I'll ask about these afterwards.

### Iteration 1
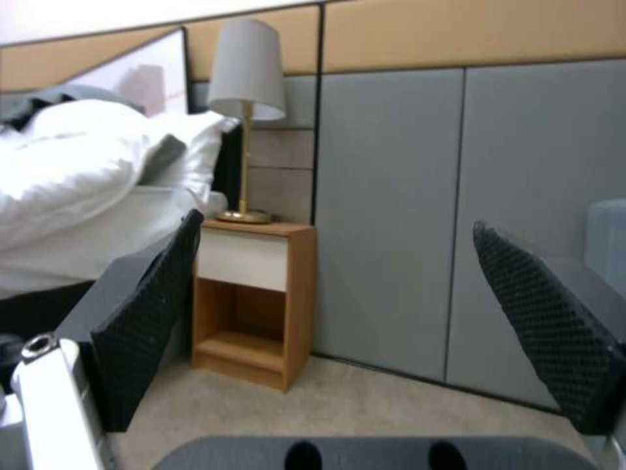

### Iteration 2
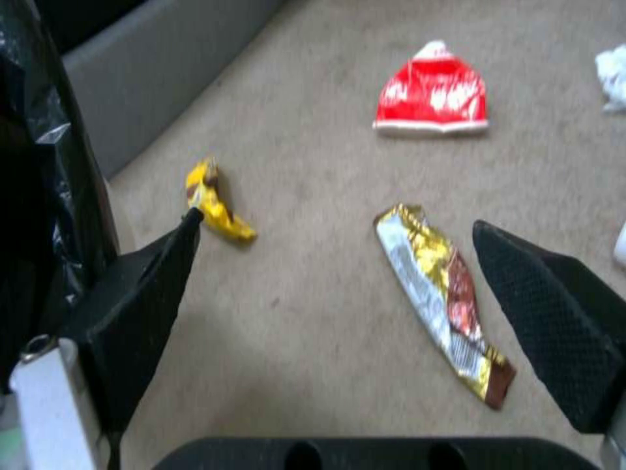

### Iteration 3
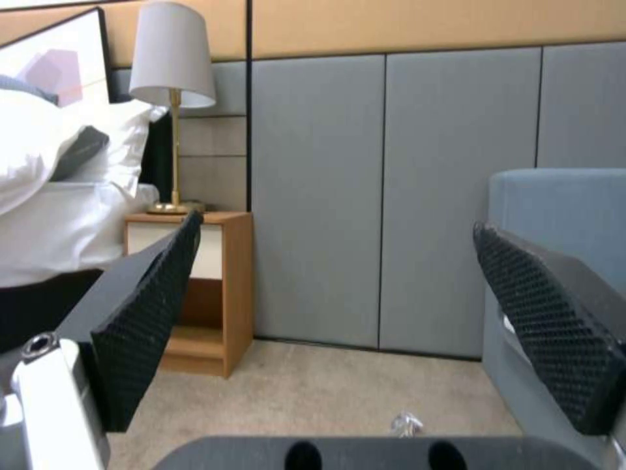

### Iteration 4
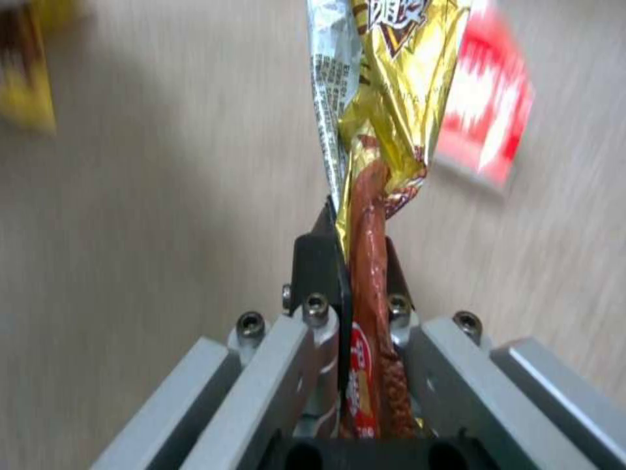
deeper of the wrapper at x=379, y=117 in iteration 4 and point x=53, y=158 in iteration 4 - Point x=53, y=158 in iteration 4
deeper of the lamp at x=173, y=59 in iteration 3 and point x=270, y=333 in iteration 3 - Point x=270, y=333 in iteration 3
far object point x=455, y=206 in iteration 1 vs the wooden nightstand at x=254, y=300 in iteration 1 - The wooden nightstand at x=254, y=300 in iteration 1
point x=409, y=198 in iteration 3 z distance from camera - 123.9 centimetres
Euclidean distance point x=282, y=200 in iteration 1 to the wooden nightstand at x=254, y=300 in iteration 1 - 36.2 centimetres
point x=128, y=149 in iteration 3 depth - 123.1 centimetres
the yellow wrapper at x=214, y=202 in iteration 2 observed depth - 43.0 centimetres
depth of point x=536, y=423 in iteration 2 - 22.5 centimetres
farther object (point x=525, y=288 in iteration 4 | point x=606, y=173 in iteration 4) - Point x=606, y=173 in iteration 4
